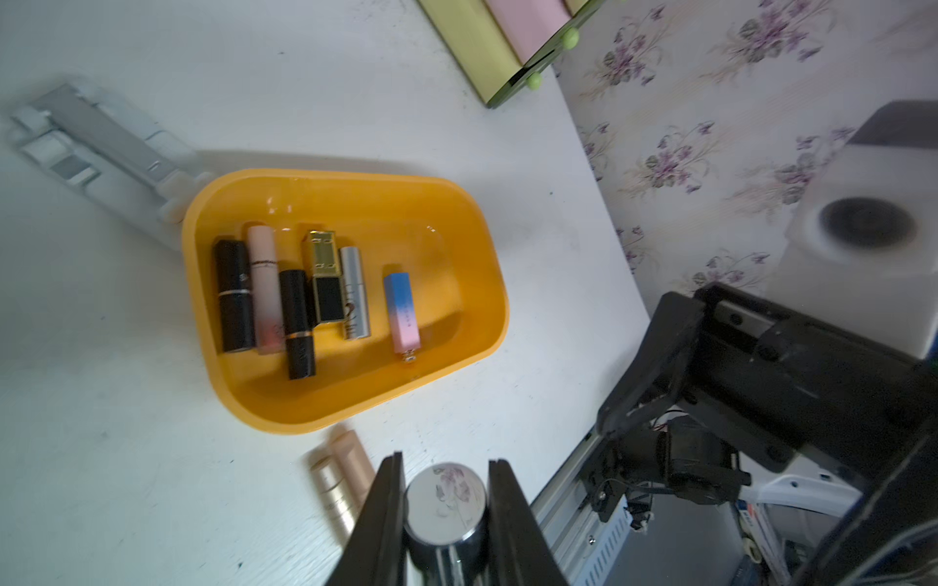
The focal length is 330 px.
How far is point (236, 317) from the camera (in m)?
0.23
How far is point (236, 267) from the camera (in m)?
0.24
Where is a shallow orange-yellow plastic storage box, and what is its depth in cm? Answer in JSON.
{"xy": [415, 226], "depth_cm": 36.2}
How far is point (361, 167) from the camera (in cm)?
34.2
